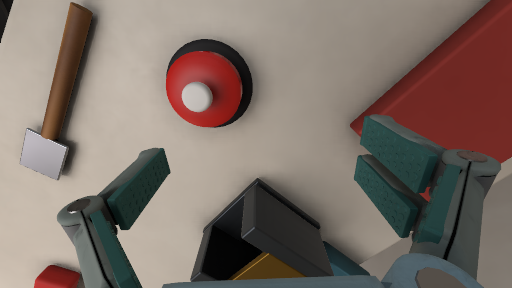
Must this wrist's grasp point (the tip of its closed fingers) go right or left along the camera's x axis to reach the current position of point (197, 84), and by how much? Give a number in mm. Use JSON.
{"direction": "left", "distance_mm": 57}

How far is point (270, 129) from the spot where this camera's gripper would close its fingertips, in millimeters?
149

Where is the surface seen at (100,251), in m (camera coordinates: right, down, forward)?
(-0.048, 0.033, 0.063)

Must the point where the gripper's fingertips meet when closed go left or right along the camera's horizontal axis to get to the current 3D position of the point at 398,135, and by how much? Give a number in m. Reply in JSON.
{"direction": "right", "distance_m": 0.061}

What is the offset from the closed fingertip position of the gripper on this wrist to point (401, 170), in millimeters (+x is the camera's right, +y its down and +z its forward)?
(61, 5, -39)

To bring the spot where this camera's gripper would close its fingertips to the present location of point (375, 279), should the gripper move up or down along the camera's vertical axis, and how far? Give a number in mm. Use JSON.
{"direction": "down", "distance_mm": 20}

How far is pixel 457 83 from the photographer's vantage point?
218 millimetres

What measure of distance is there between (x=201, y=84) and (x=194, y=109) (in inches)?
0.96

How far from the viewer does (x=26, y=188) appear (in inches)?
12.61

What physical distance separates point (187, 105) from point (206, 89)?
0.079 feet

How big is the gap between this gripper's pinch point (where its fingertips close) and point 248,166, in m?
0.173

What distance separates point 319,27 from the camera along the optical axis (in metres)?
0.225

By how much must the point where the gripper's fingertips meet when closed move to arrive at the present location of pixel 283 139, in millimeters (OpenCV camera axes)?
(34, -13, 152)

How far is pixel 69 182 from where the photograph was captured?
315 millimetres

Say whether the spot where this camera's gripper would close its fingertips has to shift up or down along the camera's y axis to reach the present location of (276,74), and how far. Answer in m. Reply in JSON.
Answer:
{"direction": "up", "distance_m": 0.090}

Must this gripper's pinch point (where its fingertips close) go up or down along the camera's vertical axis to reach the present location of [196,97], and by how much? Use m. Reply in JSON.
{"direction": "up", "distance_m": 0.050}

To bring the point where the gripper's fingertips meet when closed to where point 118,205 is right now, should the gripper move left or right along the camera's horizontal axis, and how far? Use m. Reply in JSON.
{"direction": "left", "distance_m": 0.062}

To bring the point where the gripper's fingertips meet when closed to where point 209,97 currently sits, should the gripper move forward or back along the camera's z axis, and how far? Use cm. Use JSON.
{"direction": "forward", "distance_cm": 6.2}

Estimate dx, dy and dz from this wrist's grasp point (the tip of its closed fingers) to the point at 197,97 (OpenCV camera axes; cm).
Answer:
(-5.8, -5.0, 6.1)

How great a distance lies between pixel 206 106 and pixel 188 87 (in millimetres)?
23
